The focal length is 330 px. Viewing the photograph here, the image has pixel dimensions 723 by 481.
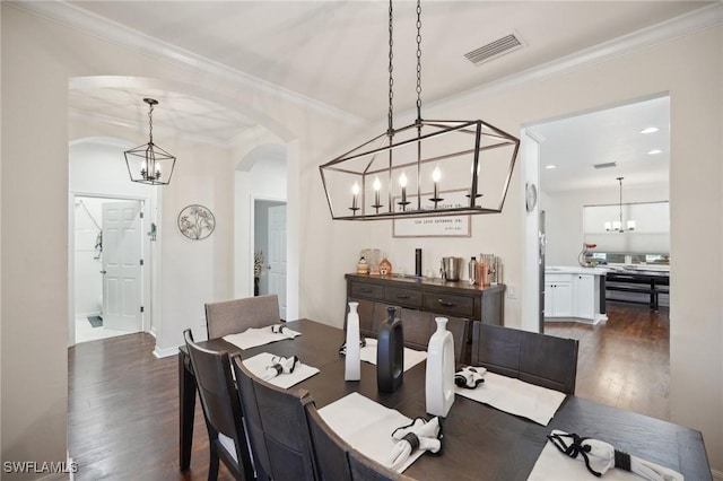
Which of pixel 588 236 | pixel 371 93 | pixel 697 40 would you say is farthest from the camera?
pixel 588 236

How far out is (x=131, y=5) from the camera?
75.0 inches

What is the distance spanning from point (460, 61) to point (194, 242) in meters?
3.72

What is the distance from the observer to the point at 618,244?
8570 mm

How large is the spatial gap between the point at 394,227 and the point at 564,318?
14.0 ft

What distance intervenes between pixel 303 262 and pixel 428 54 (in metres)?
2.09

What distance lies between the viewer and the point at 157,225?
13.6 feet

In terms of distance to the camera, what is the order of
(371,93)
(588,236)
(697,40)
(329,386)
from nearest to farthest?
(329,386) → (697,40) → (371,93) → (588,236)

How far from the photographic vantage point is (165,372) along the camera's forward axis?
357cm

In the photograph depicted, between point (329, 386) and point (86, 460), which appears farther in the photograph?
point (86, 460)

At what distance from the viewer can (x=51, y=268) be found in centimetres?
191

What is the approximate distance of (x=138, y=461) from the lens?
212 centimetres

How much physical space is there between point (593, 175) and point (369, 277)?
5.98 meters

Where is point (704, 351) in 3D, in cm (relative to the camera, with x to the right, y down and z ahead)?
(206, 67, 197)

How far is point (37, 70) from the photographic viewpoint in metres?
1.85

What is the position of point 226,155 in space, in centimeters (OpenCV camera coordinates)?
(-190, -120, 462)

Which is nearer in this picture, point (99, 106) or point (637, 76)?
point (637, 76)

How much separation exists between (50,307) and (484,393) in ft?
7.83

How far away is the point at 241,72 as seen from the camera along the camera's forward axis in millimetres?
2672

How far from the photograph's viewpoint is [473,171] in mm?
1150

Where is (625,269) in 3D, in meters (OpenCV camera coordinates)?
(6.18, 0.67, 7.67)

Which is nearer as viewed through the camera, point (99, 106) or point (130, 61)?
point (130, 61)

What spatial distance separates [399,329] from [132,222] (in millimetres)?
5233
